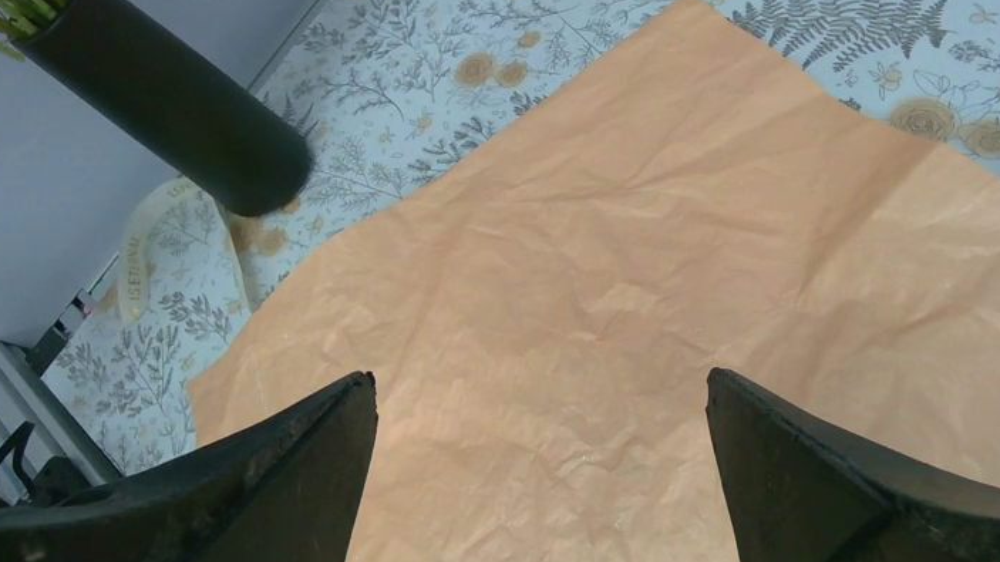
I'm about to grab the black vase. How wide is it?
about 8.2 cm
